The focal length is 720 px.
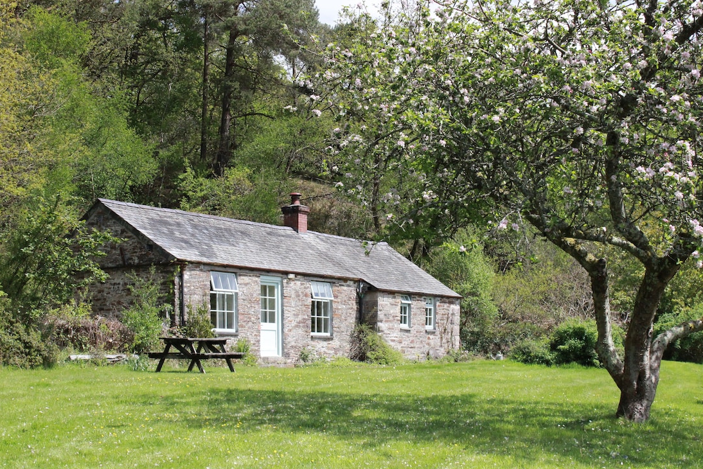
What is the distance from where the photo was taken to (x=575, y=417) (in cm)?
1094

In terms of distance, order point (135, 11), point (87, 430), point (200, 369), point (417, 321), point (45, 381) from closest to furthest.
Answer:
1. point (87, 430)
2. point (45, 381)
3. point (200, 369)
4. point (417, 321)
5. point (135, 11)

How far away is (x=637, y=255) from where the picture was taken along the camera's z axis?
951 cm

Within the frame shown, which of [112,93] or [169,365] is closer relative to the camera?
[169,365]

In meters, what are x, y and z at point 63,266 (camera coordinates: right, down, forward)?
(-7.09, 0.78, 17.75)

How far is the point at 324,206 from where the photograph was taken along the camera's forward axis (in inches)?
1490

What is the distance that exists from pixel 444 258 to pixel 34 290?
19693mm

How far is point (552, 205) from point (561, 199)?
0.68 metres

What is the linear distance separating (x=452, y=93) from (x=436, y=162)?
0.98 m

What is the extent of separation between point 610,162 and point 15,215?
22.2m

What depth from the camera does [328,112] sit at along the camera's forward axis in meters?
33.2

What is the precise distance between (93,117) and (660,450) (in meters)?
27.9

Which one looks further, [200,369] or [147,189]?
[147,189]

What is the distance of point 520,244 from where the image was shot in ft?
29.9

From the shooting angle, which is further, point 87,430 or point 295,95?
point 295,95

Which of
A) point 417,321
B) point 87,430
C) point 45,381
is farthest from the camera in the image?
point 417,321

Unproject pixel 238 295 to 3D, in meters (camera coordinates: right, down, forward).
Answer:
(-3.28, 1.78, 20.87)

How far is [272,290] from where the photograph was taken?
2236 centimetres

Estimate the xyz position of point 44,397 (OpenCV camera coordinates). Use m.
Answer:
(-4.85, 2.57, 11.34)

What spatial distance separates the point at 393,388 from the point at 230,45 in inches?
964

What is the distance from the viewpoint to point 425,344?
1078 inches

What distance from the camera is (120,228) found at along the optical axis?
20790 mm

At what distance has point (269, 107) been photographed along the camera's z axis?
40.2 m
